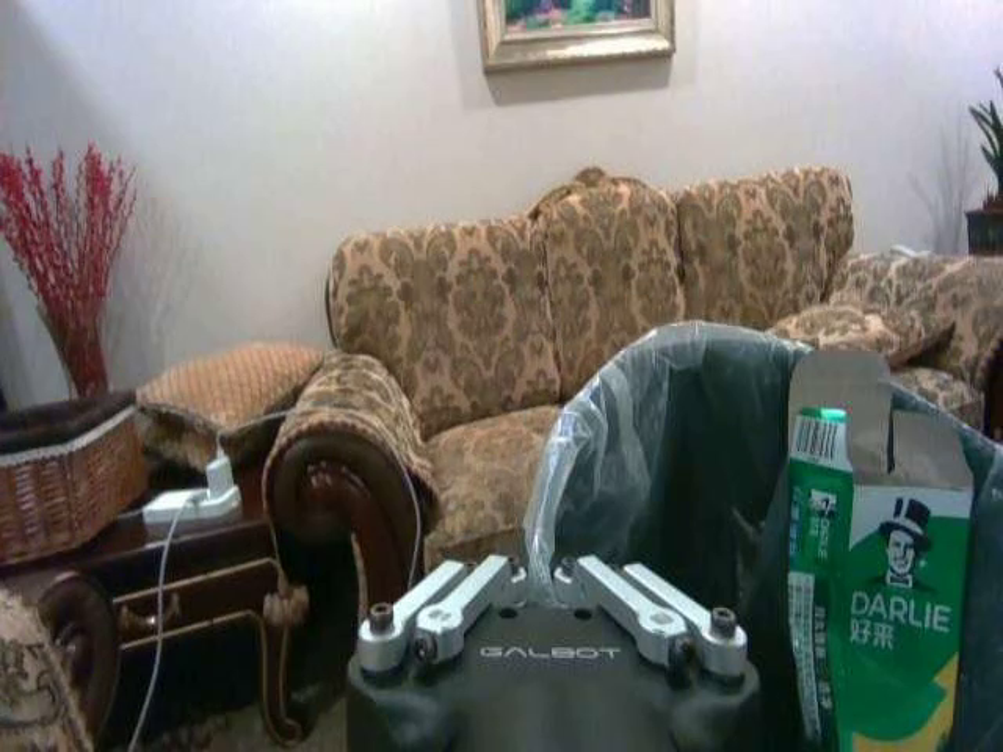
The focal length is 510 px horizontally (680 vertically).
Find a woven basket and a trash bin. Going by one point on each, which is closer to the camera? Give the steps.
Woven basket: pixel (71, 455), depth ≈ 112.6 cm
Trash bin: pixel (663, 434), depth ≈ 31.2 cm
Comparison: 31.2 < 112.6
Answer: trash bin
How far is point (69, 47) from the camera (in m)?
1.661
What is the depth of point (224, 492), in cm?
124.5
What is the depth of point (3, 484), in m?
1.095
